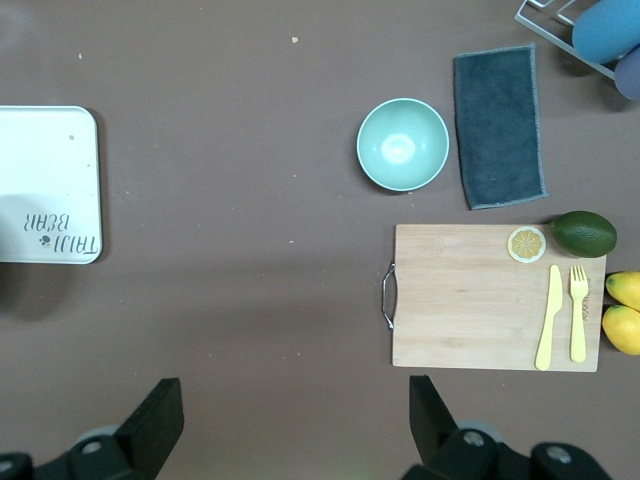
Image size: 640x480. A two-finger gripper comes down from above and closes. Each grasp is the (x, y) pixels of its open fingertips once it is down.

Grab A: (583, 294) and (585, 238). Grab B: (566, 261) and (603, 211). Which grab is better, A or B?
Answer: B

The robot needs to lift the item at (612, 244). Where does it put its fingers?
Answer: [[571, 261], [585, 204]]

